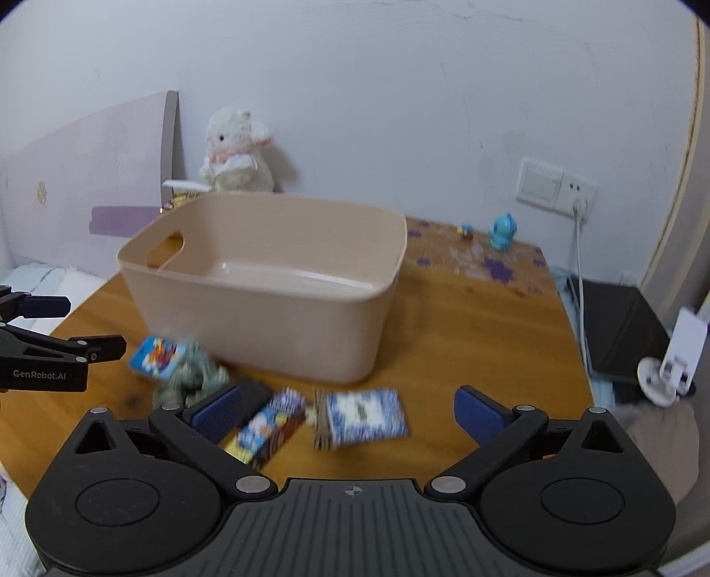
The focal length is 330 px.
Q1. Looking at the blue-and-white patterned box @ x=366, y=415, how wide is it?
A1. 6.4 centimetres

